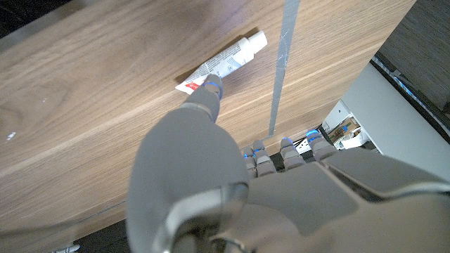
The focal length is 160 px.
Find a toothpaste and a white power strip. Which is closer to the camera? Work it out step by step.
Toothpaste: pixel (236, 55), depth ≈ 18.4 cm
White power strip: pixel (302, 147), depth ≈ 69.7 cm
Depths: 18.4 < 69.7
Closer to the camera: toothpaste
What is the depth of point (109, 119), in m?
0.225
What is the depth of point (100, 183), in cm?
38.4
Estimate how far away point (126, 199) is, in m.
0.562
